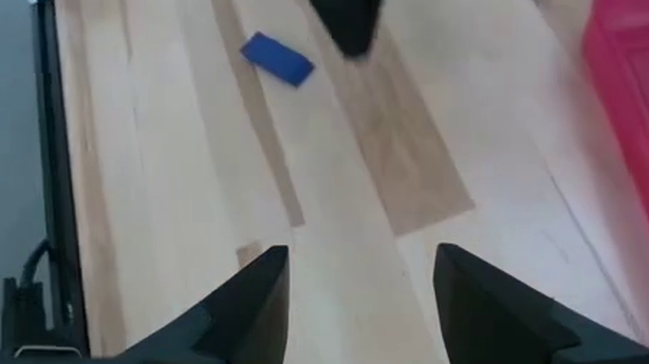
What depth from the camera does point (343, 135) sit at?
11.49 inches

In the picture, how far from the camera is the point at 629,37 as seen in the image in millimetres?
272

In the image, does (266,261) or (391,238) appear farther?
(391,238)

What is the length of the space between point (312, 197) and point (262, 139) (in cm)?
5.4

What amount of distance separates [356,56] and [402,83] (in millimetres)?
54

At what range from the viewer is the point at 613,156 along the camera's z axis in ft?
0.84

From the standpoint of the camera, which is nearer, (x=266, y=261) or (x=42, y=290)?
(x=266, y=261)

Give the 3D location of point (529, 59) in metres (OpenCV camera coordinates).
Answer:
(0.125, -0.075, 0.288)

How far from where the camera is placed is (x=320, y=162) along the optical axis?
0.944 feet

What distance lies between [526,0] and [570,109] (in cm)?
8.4

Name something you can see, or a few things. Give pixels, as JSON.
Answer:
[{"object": "case", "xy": [632, 60]}]

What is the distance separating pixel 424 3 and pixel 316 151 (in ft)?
0.42

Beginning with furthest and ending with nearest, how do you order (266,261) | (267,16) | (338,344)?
(267,16) > (338,344) > (266,261)

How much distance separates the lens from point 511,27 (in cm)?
29.9

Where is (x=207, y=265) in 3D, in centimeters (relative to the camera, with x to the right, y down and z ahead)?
(-7.0, 5.0, 27.6)

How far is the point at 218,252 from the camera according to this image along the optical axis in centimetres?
27.8

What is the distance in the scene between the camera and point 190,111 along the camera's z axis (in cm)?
32.1

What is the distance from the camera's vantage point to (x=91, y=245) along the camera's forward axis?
296 millimetres
